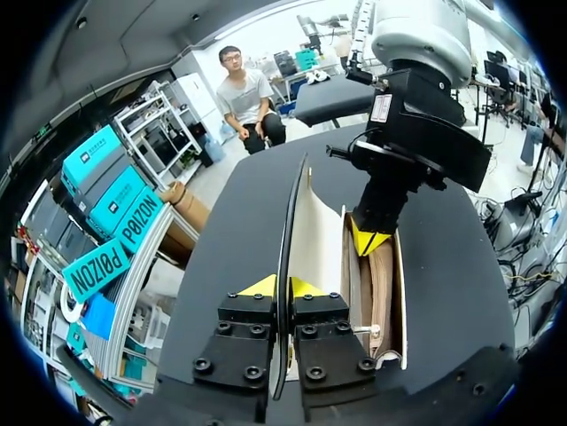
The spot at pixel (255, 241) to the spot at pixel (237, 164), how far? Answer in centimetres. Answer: 46.3
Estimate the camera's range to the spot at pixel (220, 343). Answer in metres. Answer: 0.061
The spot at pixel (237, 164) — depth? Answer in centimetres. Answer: 76.9
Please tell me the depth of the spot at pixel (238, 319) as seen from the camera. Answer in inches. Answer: 3.0
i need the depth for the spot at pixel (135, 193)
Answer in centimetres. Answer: 74.7
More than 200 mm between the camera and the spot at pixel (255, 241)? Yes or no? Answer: Yes.
